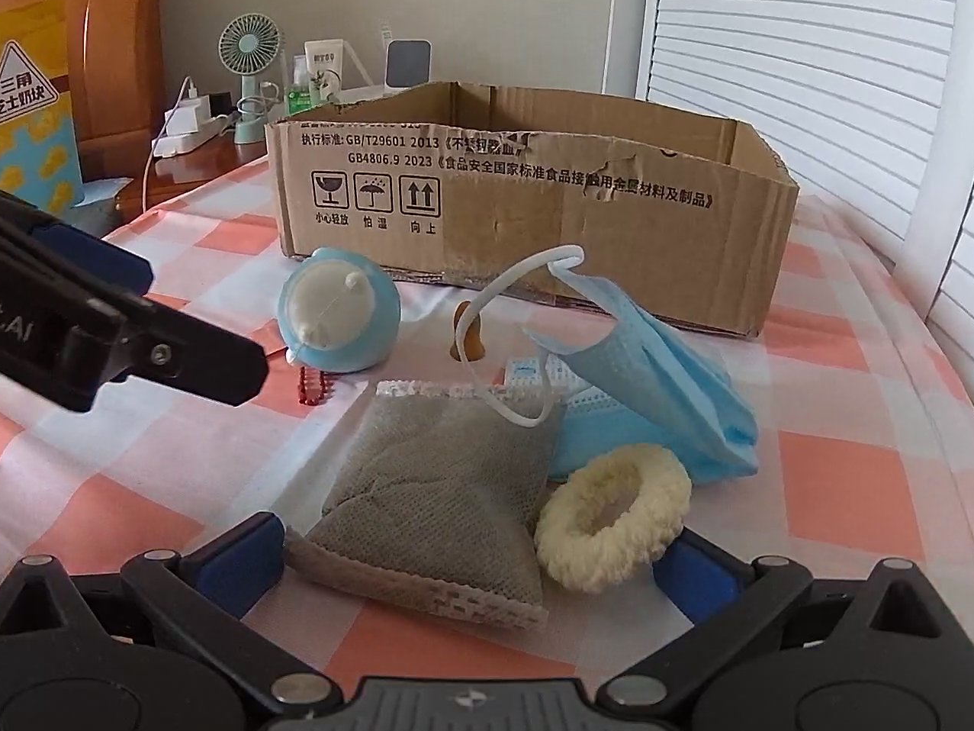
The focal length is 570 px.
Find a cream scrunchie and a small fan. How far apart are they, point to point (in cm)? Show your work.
Cream scrunchie: pixel (585, 560), depth ≈ 13.2 cm
Small fan: pixel (250, 43), depth ≈ 70.4 cm
Offset across the image ≈ 68.3 cm
Depth offset = 70.4 - 13.2 = 57.2 cm
Distance = √(offset across the image² + depth offset²) = √(68.3² + 57.2²) = 89.1 cm
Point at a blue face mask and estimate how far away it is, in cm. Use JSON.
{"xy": [652, 391], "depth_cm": 14.5}
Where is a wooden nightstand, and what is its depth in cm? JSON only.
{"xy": [178, 174], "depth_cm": 66.3}
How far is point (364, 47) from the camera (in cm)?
88.5
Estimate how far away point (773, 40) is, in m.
0.510
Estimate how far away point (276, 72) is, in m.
0.810
